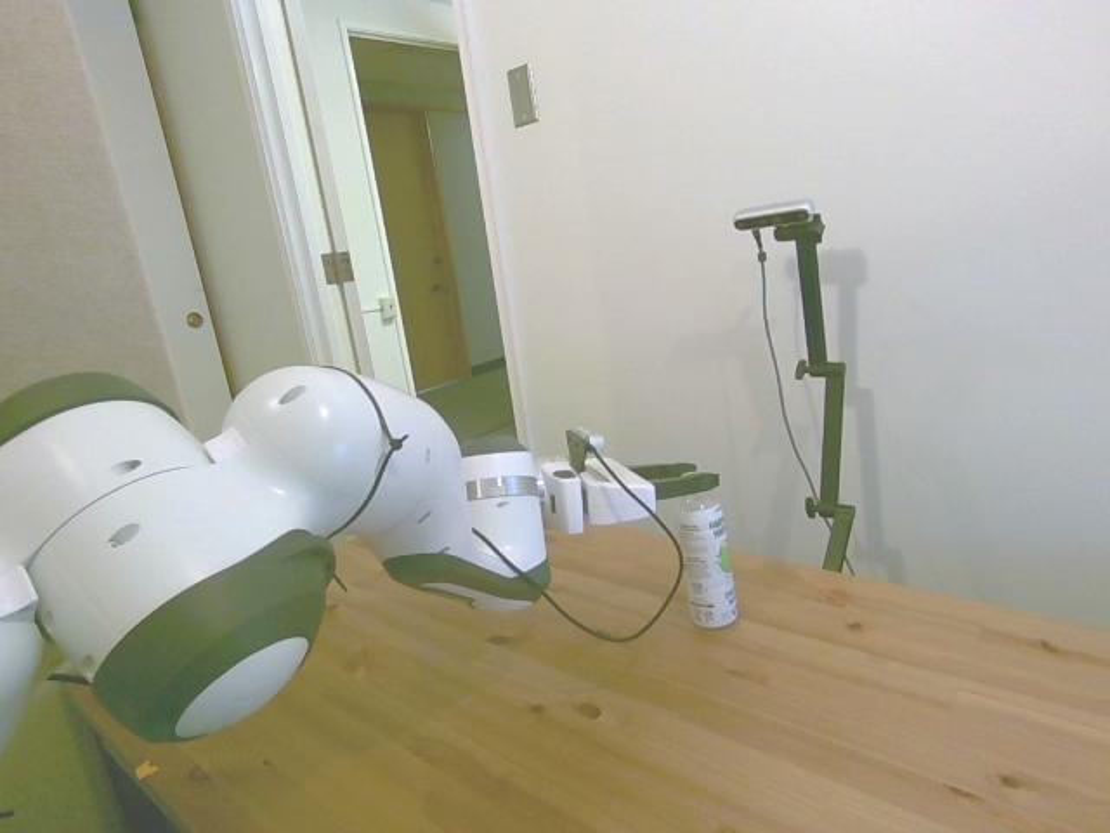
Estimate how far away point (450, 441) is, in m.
0.727
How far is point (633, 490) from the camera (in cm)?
74.2
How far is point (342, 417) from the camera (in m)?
0.556
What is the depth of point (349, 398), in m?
0.565
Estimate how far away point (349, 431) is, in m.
0.559
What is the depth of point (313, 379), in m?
0.542
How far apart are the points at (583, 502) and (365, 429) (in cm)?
27.3
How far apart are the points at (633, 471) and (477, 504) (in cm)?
27.1
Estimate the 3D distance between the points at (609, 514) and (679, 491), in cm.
11.0
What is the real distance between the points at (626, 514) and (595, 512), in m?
0.034
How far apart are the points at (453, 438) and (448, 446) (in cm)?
1.2
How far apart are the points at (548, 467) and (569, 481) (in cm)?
5.6
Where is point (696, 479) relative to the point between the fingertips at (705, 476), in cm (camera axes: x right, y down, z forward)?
-2.0, 0.0, -4.6
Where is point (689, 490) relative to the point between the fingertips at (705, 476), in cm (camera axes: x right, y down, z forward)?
-2.9, 1.2, -4.8
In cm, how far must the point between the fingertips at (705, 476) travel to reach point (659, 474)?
5.7
